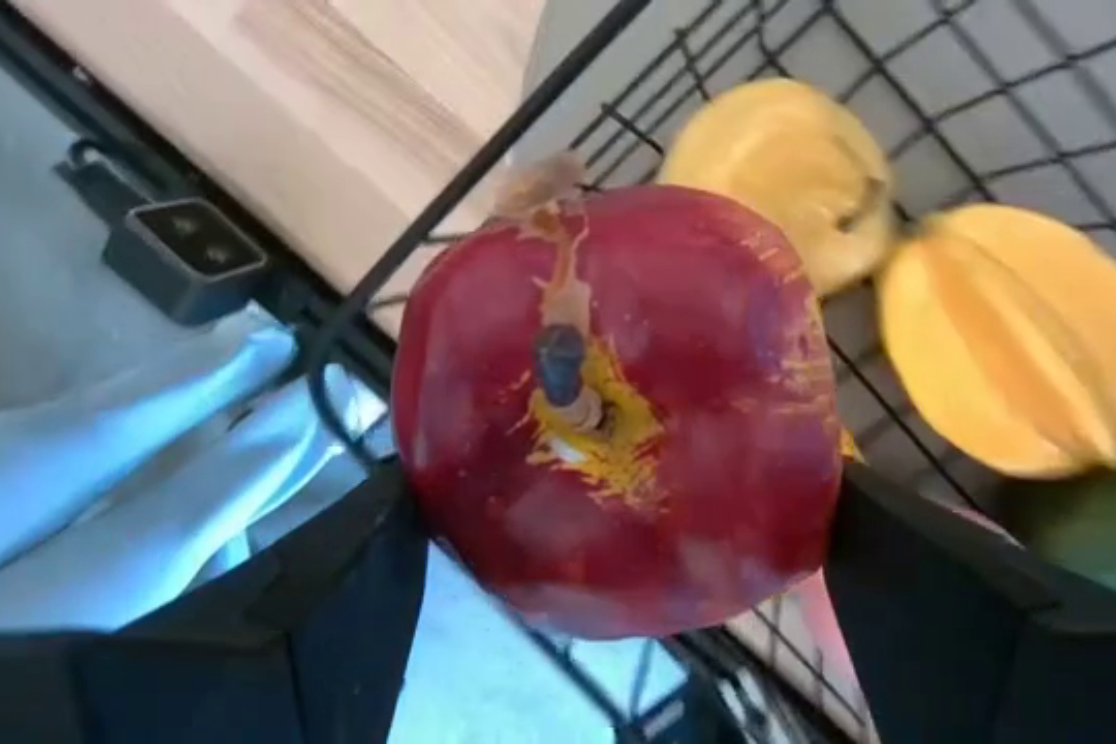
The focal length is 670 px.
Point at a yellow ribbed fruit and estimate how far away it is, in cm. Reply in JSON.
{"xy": [1015, 337], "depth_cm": 20.8}
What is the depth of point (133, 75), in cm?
29.6
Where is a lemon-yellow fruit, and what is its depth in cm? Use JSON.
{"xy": [796, 168], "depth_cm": 20.2}
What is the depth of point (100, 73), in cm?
30.0
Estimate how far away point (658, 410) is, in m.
0.083
